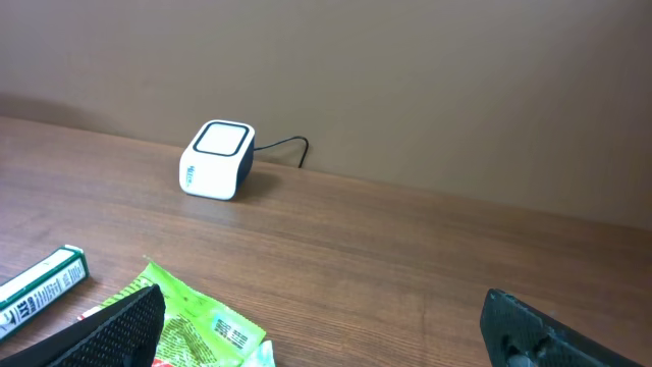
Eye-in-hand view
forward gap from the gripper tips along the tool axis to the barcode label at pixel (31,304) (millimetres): 134
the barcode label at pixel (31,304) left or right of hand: left
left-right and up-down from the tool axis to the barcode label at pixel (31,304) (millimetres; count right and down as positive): (-246, 136)
